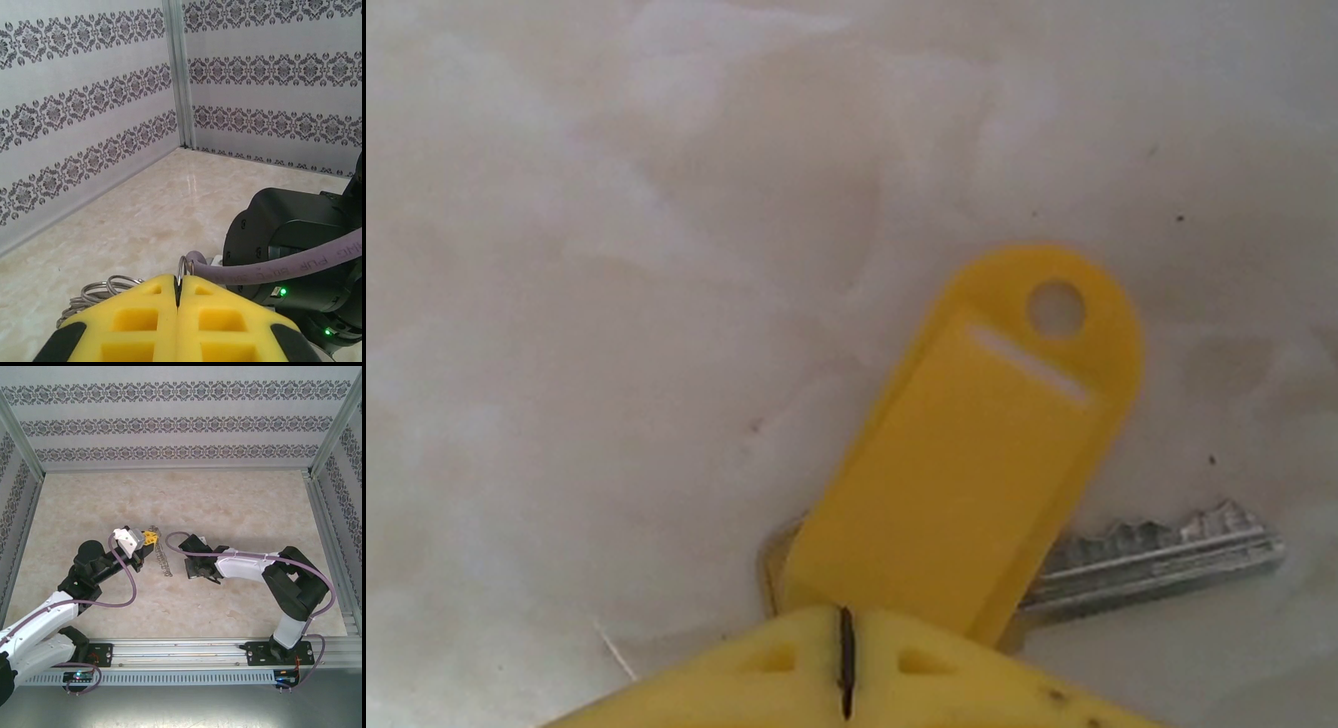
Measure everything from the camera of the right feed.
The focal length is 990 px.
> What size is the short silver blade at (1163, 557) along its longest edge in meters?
approximately 0.026 m
